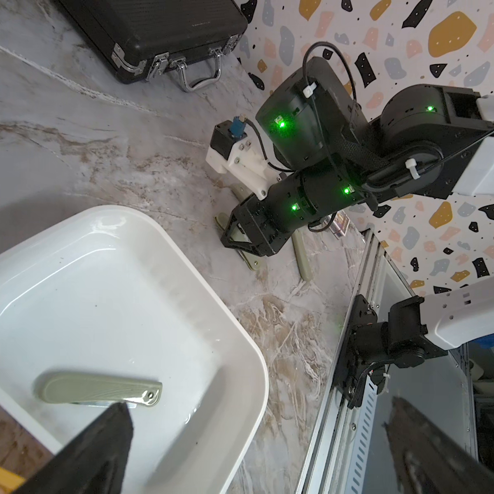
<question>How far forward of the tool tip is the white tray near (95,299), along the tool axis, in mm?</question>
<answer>About 161 millimetres.</answer>
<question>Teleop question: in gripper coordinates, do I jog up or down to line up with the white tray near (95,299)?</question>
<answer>Down.</answer>
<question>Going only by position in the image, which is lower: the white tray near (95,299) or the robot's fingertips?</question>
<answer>The robot's fingertips.</answer>
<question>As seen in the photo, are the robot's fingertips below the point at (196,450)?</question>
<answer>No.</answer>
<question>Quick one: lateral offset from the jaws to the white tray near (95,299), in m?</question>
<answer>0.160 metres to the left.</answer>
